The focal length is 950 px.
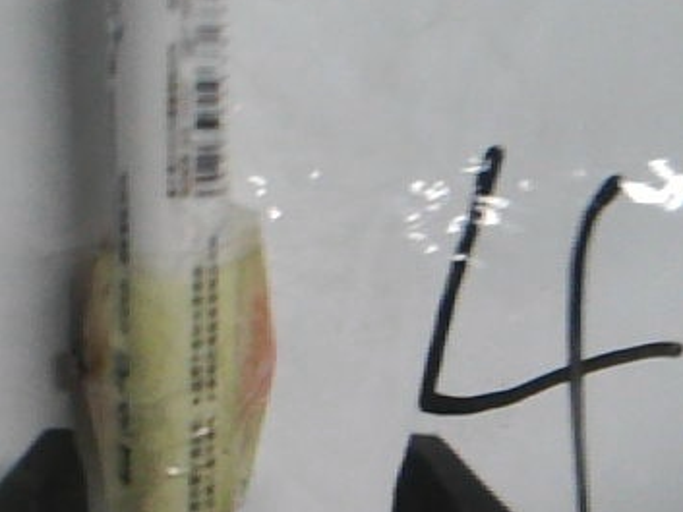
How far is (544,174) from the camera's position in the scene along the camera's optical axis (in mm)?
178

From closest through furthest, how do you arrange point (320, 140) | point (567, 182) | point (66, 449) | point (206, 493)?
point (66, 449) → point (206, 493) → point (320, 140) → point (567, 182)

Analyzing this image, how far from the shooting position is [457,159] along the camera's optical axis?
16.8cm

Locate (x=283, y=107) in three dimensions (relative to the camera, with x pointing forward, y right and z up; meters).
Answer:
(0.151, -0.009, 0.024)

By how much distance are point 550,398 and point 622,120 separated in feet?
0.178

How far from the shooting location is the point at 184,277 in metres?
0.122

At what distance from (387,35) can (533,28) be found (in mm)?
29

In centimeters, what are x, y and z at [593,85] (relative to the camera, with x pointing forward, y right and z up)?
(17.9, 4.5, 3.1)

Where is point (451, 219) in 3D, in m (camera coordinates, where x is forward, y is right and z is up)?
(0.171, 0.019, 0.007)

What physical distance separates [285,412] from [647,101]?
0.293 feet

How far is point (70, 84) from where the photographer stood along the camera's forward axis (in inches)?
5.27

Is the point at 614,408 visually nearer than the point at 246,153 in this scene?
No

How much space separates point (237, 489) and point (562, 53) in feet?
0.311

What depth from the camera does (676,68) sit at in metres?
0.187

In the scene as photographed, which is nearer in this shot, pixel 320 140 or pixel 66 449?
pixel 66 449

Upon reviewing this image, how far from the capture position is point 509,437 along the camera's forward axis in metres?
0.187

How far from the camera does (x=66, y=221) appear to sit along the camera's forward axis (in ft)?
0.453

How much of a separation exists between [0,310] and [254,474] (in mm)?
52

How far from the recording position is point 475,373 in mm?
180

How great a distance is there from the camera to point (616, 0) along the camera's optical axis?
17.7cm

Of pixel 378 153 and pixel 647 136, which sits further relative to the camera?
pixel 647 136

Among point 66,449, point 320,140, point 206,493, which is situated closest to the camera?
point 66,449

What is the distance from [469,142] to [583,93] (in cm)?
2.5
